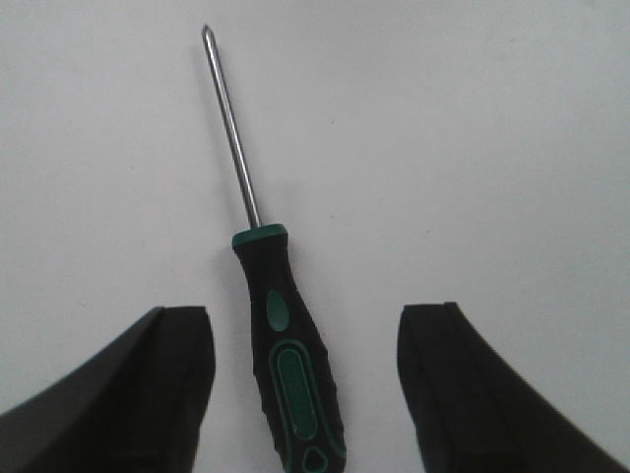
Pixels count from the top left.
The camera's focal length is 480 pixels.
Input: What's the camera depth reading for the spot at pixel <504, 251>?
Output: I'd estimate 9.4 inches.
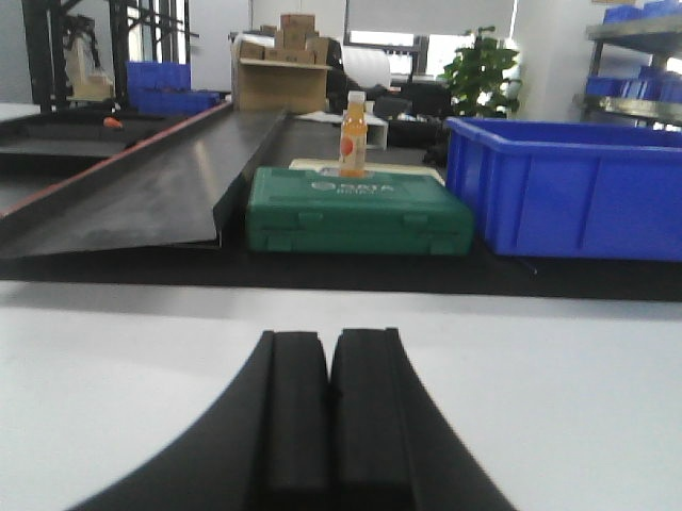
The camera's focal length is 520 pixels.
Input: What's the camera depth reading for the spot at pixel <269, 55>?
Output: I'd estimate 102.0 inches.
